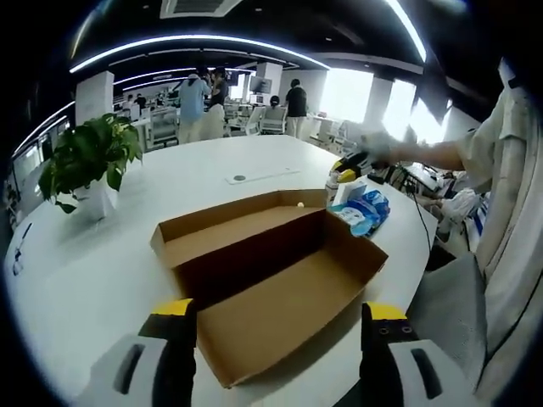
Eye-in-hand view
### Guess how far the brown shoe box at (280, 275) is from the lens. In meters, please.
0.306 meters

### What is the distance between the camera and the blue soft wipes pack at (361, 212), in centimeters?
44.6 centimeters

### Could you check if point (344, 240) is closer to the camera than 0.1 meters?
no

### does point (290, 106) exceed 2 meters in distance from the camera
yes

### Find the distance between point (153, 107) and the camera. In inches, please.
150.0 inches

